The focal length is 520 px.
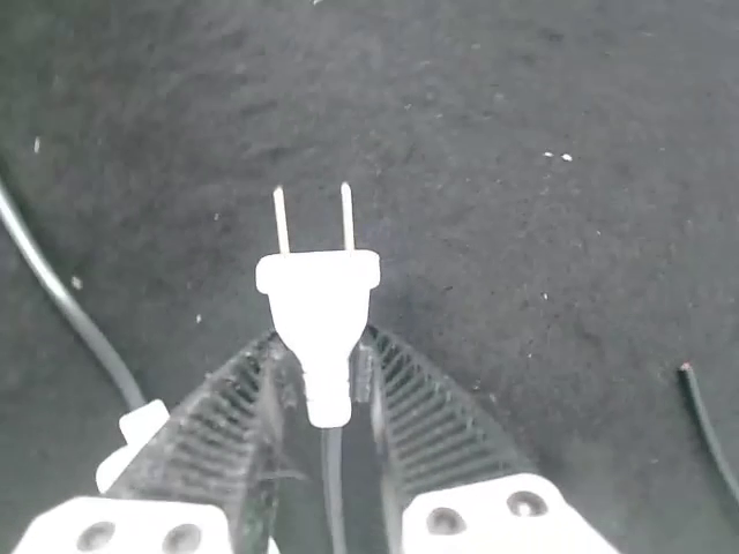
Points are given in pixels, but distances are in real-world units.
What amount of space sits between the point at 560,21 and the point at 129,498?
0.18m

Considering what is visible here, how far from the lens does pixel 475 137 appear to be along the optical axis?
0.17m

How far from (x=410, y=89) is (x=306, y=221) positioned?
2.09 inches

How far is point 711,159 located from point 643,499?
0.12 m

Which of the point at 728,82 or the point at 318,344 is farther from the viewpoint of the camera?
the point at 728,82

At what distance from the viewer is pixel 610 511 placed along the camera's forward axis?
0.17 metres

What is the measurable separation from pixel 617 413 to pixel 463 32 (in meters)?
0.13

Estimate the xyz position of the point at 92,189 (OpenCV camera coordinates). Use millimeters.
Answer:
(-77, -23, 149)

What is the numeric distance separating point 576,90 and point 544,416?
0.11m

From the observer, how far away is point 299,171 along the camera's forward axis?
15.9 centimetres

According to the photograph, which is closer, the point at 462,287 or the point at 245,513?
the point at 245,513

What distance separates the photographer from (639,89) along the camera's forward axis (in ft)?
0.58

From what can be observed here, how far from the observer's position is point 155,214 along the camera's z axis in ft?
0.50

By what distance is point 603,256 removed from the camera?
17.3 centimetres

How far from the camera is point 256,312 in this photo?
0.509 feet

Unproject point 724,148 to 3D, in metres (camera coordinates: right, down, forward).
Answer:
(0.126, -0.042, 0.182)

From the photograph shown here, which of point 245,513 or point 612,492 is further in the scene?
point 612,492

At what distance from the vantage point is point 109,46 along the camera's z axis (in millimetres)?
151

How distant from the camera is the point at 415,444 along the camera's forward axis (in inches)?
3.51

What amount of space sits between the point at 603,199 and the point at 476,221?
0.04 meters

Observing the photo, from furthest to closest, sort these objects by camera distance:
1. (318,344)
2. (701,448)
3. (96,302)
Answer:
(701,448)
(96,302)
(318,344)

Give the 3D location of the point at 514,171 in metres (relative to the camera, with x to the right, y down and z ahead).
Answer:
(0.049, -0.032, 0.169)

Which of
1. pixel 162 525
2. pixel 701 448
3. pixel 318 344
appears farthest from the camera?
pixel 701 448
